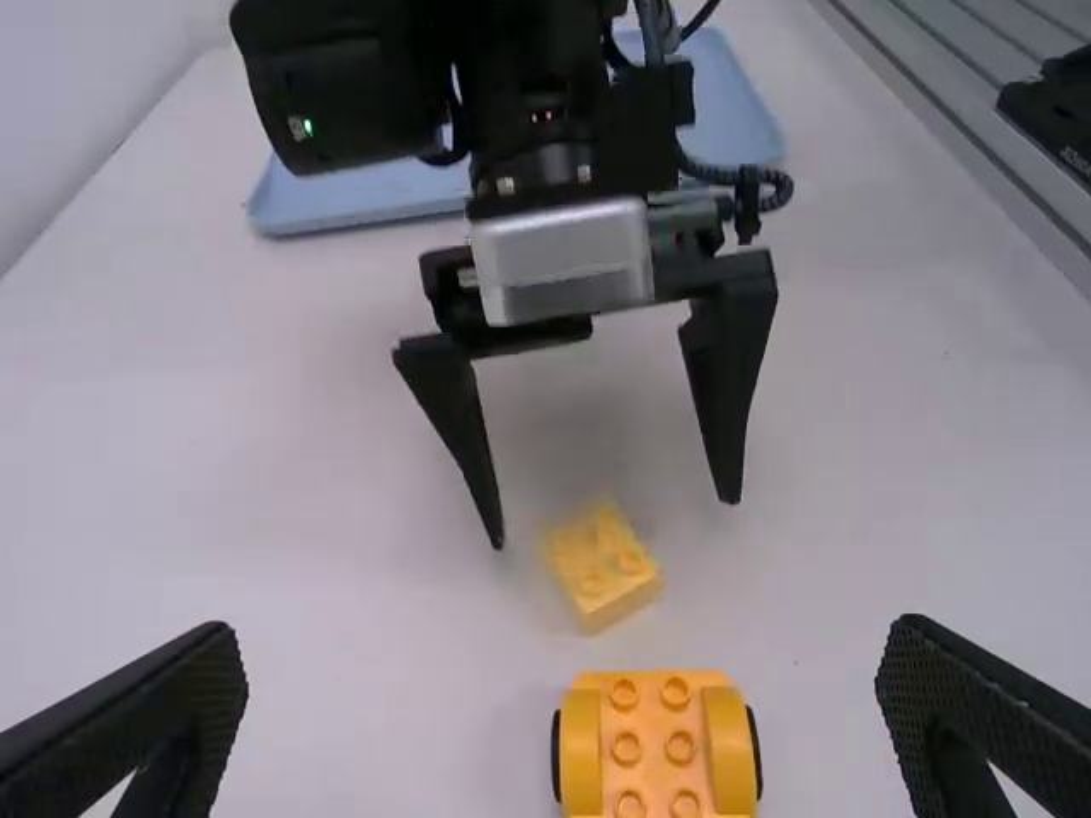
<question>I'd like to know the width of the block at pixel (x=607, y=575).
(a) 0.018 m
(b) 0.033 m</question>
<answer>b</answer>
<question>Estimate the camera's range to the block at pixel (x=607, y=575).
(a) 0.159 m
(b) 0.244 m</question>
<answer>b</answer>
